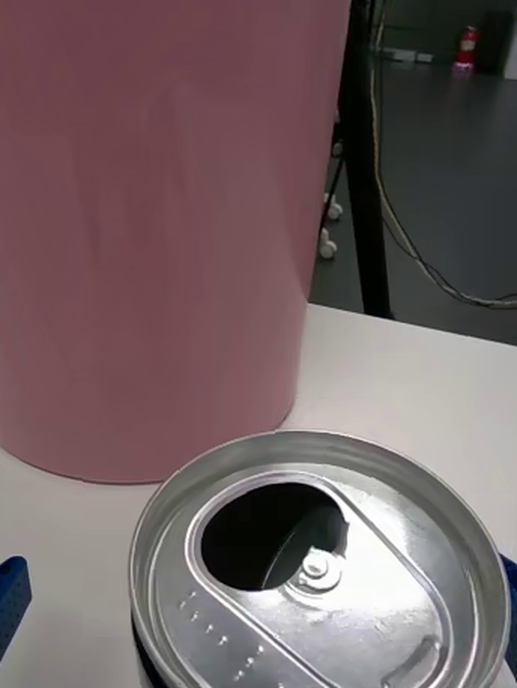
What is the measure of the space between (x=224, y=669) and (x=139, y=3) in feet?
0.435

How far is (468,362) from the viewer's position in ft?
1.004

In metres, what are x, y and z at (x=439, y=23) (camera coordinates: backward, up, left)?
(-5.661, 2.910, -1.646)

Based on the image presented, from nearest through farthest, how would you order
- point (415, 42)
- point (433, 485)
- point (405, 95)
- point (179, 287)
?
1. point (433, 485)
2. point (179, 287)
3. point (405, 95)
4. point (415, 42)

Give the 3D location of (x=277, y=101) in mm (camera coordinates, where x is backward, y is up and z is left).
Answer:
(-164, 64, -5)

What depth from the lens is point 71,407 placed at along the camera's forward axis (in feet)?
0.657

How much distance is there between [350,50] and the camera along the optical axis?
661mm

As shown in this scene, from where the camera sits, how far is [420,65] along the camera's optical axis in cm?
597.8

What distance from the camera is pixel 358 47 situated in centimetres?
65.9

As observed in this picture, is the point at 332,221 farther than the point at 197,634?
Yes

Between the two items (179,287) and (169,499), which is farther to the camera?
(179,287)

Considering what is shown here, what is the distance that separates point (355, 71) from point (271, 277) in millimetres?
552

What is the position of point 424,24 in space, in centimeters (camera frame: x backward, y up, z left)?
(-573.9, 293.7, -153.1)

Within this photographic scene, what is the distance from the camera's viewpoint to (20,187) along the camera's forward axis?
0.155m

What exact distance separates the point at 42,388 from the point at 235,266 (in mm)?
77

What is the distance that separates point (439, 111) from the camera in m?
4.480

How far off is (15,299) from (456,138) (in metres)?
4.137

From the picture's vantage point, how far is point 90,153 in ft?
0.491

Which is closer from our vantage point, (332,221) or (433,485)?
(433,485)

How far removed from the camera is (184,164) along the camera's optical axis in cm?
15.7

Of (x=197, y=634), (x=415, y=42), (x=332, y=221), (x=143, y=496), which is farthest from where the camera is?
(x=415, y=42)

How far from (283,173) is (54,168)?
65 millimetres

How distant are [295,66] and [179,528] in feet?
0.420
